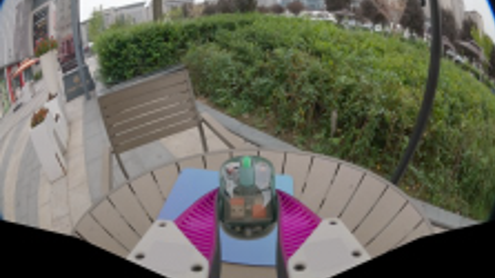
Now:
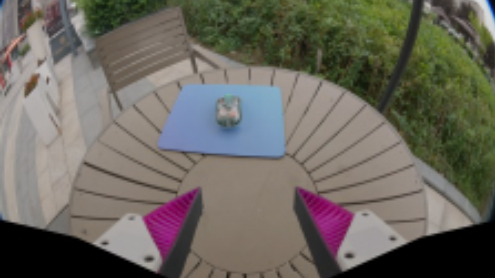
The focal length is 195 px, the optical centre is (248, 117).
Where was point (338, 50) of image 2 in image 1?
[353, 109]
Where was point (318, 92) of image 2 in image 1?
[336, 177]
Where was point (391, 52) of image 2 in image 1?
[407, 104]
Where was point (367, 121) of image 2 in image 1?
[391, 204]
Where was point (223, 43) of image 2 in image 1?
[235, 105]
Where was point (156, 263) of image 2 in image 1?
on the gripper
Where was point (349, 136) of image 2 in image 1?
[370, 229]
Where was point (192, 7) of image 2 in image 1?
[204, 66]
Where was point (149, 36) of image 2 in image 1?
[155, 100]
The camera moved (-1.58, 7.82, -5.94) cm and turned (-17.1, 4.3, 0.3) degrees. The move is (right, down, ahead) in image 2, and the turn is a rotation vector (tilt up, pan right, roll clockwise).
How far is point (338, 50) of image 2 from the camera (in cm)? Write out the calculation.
Same point in image 1: (353, 109)
Lens distortion: too large to triangulate
Estimated depth ≈ 140.4 cm
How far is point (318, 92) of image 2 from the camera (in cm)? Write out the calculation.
Same point in image 1: (336, 177)
Lens distortion: too large to triangulate
Estimated depth ≈ 49.8 cm
